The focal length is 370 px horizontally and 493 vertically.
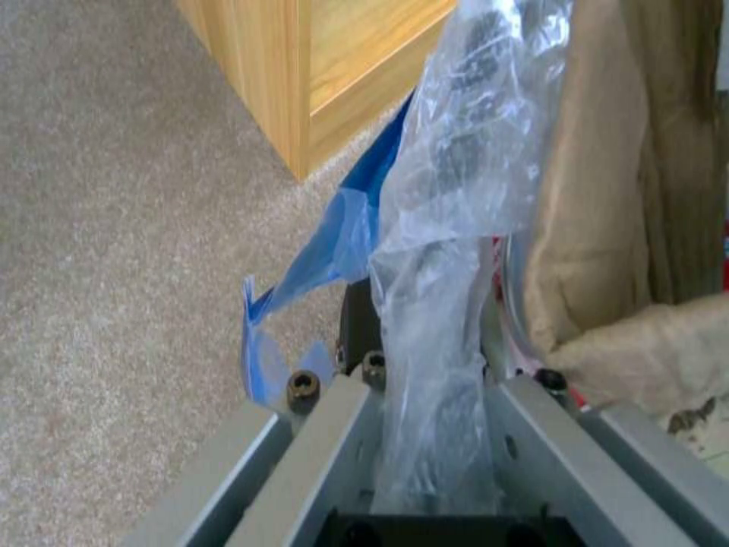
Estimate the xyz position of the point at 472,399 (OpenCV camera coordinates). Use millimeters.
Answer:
(29, 24, 98)

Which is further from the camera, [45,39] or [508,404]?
[45,39]

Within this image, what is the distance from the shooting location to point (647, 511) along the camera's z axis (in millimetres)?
62

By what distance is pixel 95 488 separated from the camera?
1.197 ft

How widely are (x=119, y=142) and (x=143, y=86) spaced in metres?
0.074

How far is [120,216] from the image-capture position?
45.3cm

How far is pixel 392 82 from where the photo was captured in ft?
1.748

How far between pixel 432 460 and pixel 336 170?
453 millimetres

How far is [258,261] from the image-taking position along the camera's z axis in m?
0.463

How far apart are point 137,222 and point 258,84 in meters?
0.197

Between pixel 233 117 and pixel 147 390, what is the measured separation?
0.957 feet

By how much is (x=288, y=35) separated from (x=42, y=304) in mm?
352

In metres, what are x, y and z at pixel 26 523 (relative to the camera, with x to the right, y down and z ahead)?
(-0.320, 0.175, 0.348)

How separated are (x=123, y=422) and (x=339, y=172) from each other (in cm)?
33.9

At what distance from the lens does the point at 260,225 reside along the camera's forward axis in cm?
47.9

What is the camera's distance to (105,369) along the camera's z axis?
399 mm

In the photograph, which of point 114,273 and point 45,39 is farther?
point 45,39

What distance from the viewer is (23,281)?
41.3 cm

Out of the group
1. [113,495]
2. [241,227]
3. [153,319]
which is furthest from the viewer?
[241,227]

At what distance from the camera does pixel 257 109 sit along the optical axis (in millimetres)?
500

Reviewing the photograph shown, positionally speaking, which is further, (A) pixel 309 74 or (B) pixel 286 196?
(B) pixel 286 196

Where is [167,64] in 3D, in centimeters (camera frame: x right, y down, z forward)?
(-28.4, -22.9, 53.0)

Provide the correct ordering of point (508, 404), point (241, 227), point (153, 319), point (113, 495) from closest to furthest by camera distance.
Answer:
point (508, 404) < point (113, 495) < point (153, 319) < point (241, 227)
